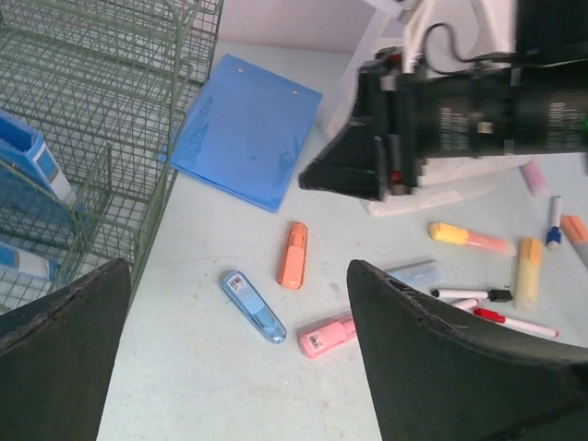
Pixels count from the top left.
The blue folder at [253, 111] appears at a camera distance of 556 mm.
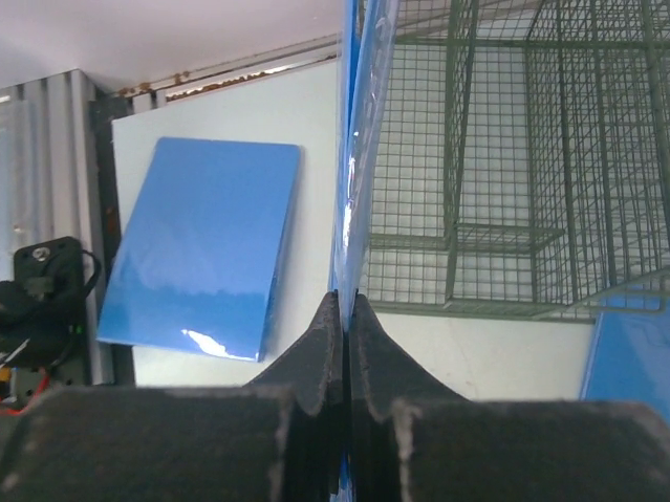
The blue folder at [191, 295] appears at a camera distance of 427 mm.
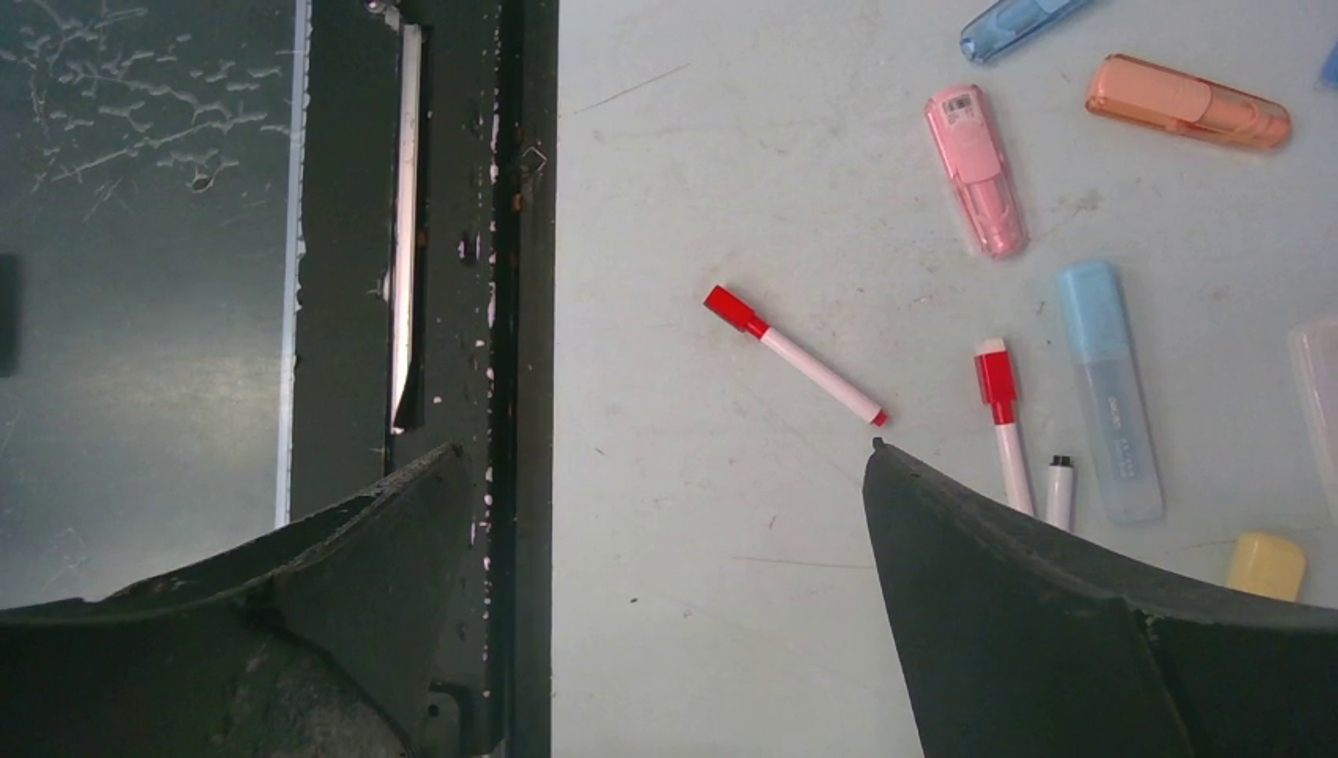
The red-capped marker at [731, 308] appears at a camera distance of 337 mm.
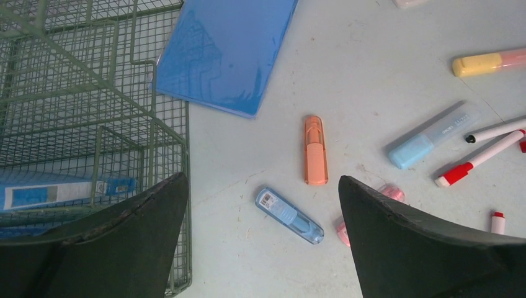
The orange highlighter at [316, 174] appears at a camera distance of 304 mm.
